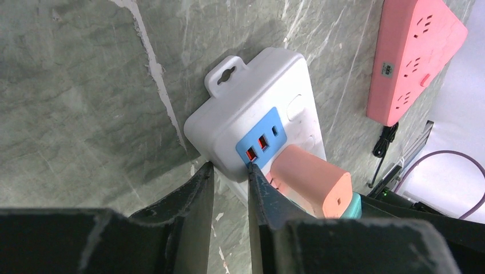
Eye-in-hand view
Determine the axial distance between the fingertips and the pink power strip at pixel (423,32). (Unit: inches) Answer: 5.9
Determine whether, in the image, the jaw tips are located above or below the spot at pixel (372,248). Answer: above
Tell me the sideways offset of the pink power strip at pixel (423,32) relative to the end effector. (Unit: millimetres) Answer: right by 181
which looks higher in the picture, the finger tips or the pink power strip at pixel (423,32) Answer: the pink power strip at pixel (423,32)
